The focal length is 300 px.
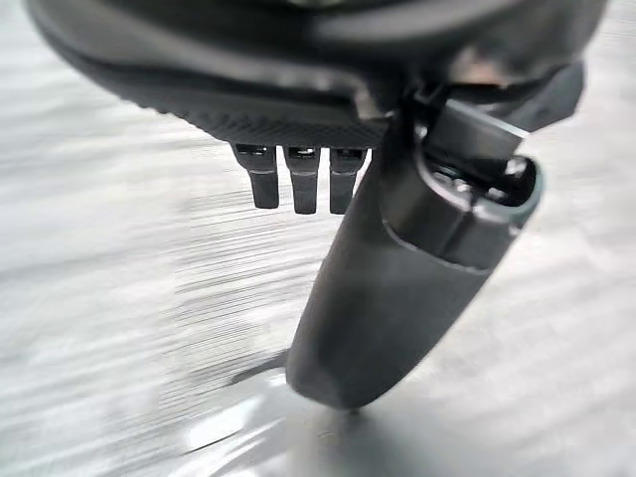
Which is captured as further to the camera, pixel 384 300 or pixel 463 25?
pixel 384 300

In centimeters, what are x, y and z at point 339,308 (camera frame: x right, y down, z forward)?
(0.2, 1.7, 8.6)

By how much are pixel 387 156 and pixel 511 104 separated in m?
0.024

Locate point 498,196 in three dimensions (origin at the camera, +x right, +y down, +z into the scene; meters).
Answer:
(0.034, -0.011, 0.063)

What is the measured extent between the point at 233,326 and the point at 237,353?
49 millimetres

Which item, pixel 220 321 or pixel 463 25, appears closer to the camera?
pixel 463 25

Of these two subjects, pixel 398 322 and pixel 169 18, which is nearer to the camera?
pixel 169 18

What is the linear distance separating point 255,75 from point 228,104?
0.035ft

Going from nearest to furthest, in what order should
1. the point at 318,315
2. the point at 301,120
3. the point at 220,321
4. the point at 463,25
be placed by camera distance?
the point at 463,25 < the point at 301,120 < the point at 318,315 < the point at 220,321

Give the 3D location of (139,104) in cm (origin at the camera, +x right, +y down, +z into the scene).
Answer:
(-3.9, -3.0, 6.1)

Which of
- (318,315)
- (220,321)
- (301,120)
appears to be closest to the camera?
(301,120)

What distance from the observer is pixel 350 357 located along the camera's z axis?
3.68 inches

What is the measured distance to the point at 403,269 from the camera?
7.1 centimetres

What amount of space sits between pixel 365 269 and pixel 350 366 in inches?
1.46

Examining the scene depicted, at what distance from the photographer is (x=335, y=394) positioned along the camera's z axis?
4.10 inches

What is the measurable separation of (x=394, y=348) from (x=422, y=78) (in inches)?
2.64

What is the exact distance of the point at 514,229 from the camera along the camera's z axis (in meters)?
0.063

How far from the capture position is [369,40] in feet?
0.143

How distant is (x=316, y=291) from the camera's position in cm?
10.0

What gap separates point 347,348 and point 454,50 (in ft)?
0.252

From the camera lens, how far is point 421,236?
0.064m

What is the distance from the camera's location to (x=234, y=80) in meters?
0.055

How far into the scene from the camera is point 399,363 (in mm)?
91
